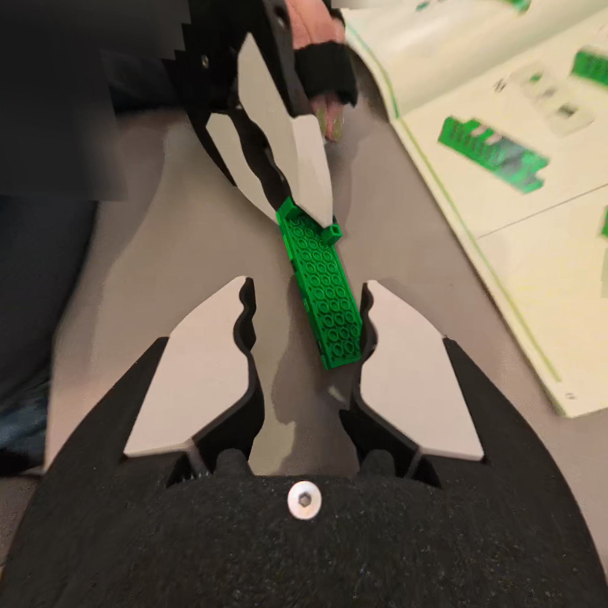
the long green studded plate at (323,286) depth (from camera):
161 mm.
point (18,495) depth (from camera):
286 mm.
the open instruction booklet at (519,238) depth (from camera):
153 mm.
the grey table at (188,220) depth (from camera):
232 mm.
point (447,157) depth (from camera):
175 mm.
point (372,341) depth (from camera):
92 mm.
